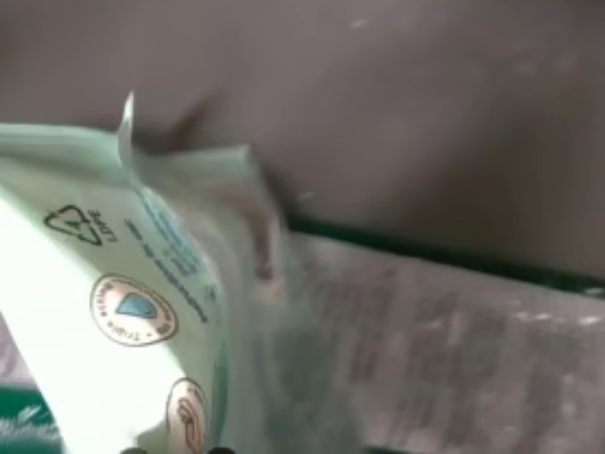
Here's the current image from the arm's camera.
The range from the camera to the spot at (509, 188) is 20.5 cm.
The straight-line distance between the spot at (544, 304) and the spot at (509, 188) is 3.3 cm.
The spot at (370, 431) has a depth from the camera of 18.9 cm.
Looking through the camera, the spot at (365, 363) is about 18.8 cm away.
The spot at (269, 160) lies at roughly 18.2 cm from the camera.
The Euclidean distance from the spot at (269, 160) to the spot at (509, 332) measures 8.1 cm.
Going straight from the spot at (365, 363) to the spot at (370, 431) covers 1.8 cm.
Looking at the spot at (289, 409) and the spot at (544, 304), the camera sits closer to the spot at (289, 409).
